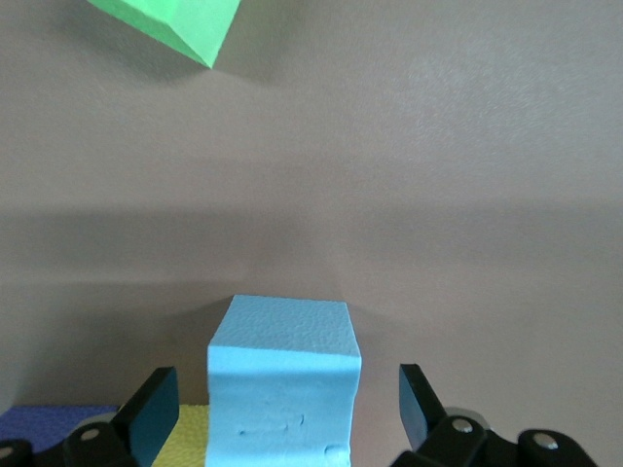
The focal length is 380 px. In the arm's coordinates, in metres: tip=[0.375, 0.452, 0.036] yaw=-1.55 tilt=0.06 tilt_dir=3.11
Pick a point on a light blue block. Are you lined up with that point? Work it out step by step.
Light blue block: at (284, 357)
Spot straight below the gripper: (289, 372)
Offset right in the image ≈ 0.000 m
Offset up in the image ≈ 0.020 m
Image right, in the arm's axes = (cos(yaw), sin(yaw)) = (cos(-1.55), sin(-1.55)) = (0.021, -1.000)
Image up, in the arm's axes = (-sin(yaw), cos(yaw)) = (1.000, 0.021)
Move = offset right × image right + offset up × image up = 0.000 × (0.021, -1.000) + 0.020 × (1.000, 0.021) = (0.020, 0.000) m
Goal = tip + move = (0.375, 0.452) + (0.020, 0.000) = (0.395, 0.452) m
Length of the move = √(0.020² + 0.000²) = 0.02000 m
Lined up (within 0.02 m)? 0.02000 ≥ 0.02, so no
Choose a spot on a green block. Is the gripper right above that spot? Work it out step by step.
Green block: at (193, 26)
Spot straight below the gripper: (289, 372)
Offset right in the image ≈ -0.031 m
Offset up in the image ≈ 0.138 m
Image right, in the arm's axes = (cos(yaw), sin(yaw)) = (cos(-1.55), sin(-1.55)) = (0.021, -1.000)
Image up, in the arm's axes = (-sin(yaw), cos(yaw)) = (1.000, 0.021)
Move = offset right × image right + offset up × image up = -0.031 × (0.021, -1.000) + 0.138 × (1.000, 0.021) = (0.137, 0.034) m
Goal = tip + move = (0.375, 0.452) + (0.137, 0.034) = (0.512, 0.486) m
Length of the move = √(0.137² + 0.034²) = 0.141 m
Lined up (within 0.02 m)? 0.141 ≥ 0.02, so no
